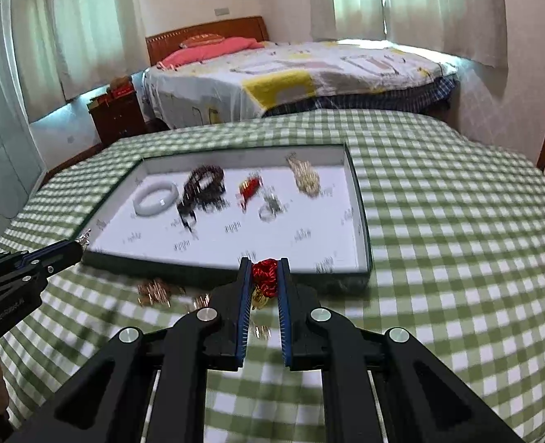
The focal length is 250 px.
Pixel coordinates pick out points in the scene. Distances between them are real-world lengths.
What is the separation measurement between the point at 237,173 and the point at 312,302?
29.5cm

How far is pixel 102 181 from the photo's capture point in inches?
16.47

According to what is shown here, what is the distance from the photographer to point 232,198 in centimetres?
31.4

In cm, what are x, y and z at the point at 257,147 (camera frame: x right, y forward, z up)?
(-2.1, 34.7, 10.4)

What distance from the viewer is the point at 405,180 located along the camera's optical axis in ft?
1.00

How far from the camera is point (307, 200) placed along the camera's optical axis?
0.966 ft

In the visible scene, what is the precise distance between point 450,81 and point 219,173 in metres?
1.51

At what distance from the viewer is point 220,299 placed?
86mm

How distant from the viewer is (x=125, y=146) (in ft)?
1.99

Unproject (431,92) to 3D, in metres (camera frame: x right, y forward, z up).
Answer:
(0.861, 1.024, 0.667)

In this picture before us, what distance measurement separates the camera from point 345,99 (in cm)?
74.1

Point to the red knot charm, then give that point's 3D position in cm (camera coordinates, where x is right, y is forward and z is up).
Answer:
(265, 278), at (-0.3, 12.0, -2.7)

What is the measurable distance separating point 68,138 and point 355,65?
8.464ft

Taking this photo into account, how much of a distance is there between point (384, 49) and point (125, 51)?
2204 mm

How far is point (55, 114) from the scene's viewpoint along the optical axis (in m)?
1.60

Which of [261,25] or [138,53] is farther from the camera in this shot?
[261,25]

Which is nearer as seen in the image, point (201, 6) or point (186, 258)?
point (186, 258)

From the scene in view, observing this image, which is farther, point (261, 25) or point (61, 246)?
point (261, 25)
